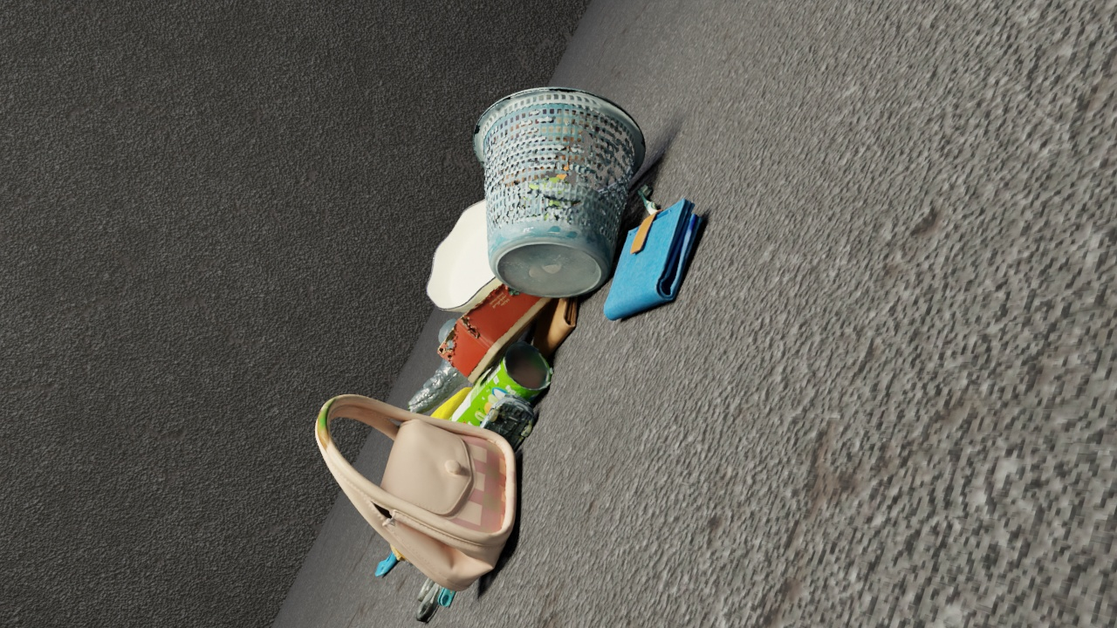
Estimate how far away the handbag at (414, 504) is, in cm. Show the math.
Endpoints: (316, 440), (518, 496)
True size: about 22.7 cm
Size in the image = sqrt((518 - 316)^2 + (496 - 440)^2) = 210 px
Focal length: about 800 px
Depth = focal length * true size / size in the image = 800 * 22.7 / 210 = 86.5 cm
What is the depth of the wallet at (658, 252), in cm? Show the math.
Endpoints: (691, 202), (607, 318)
True size: about 14.5 cm
Size in the image = sqrt((691 - 607)^2 + (318 - 202)^2) = 143 px
Depth = focal length * true size / size in the image = 800 * 14.5 / 143 = 81.1 cm
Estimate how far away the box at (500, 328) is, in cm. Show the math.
Endpoints: (549, 298), (469, 381)
True size: about 15.2 cm
Size in the image = sqrt((549 - 469)^2 + (381 - 298)^2) = 115 px
Depth = focal length * true size / size in the image = 800 * 15.2 / 115 = 105.7 cm
